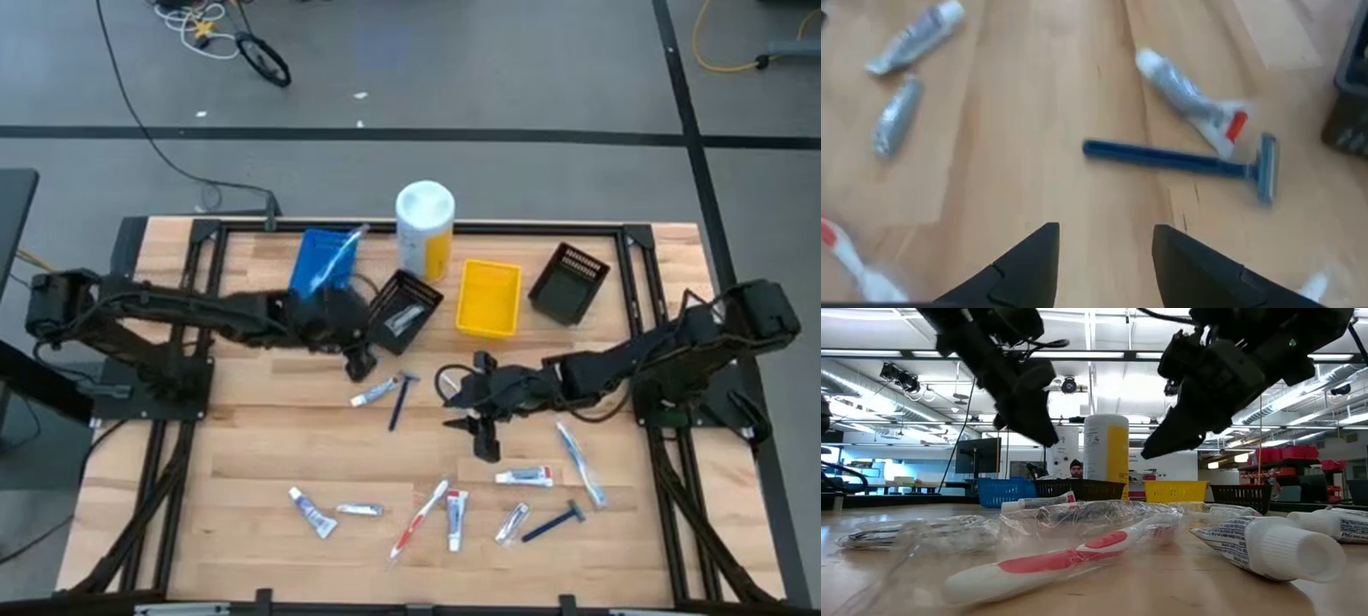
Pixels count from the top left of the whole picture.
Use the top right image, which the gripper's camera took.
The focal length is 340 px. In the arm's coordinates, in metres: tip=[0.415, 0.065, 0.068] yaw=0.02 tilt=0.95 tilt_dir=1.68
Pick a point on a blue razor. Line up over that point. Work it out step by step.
Blue razor: at (1178, 158)
Where the gripper would land: (1120, 300)
Error right in the picture ≈ 0.041 m
Error up in the picture ≈ 0.082 m
Picture right, in the arm's axes = (cos(yaw), sin(yaw)) = (cos(0.02), sin(0.02)) = (1.000, 0.020)
Picture up, in the arm's axes = (-sin(yaw), cos(yaw)) = (-0.020, 1.000)
Move = error right × picture right + error up × picture up = 0.041 × (1.000, 0.020) + 0.082 × (-0.020, 1.000) = (0.039, 0.083) m
Target = tip + move = (0.415, 0.065) + (0.039, 0.083) = (0.454, 0.148) m
Length of the move = √(0.039² + 0.083²) = 0.092 m
Already lined up (within 0.02 m)? 0.092 ≥ 0.02, so no
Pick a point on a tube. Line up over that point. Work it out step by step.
Tube: at (1188, 92)
Where the gripper would land: (1120, 300)
Error right in the picture ≈ 0.051 m
Error up in the picture ≈ 0.121 m
Picture right, in the arm's axes = (cos(yaw), sin(yaw)) = (cos(0.02), sin(0.02)) = (1.000, 0.020)
Picture up, in the arm's axes = (-sin(yaw), cos(yaw)) = (-0.020, 1.000)
Move = error right × picture right + error up × picture up = 0.051 × (1.000, 0.020) + 0.121 × (-0.020, 1.000) = (0.049, 0.122) m
Target = tip + move = (0.415, 0.065) + (0.049, 0.122) = (0.464, 0.187) m
Length of the move = √(0.049² + 0.122²) = 0.131 m
Already lined up (within 0.02 m)? 0.131 ≥ 0.02, so no
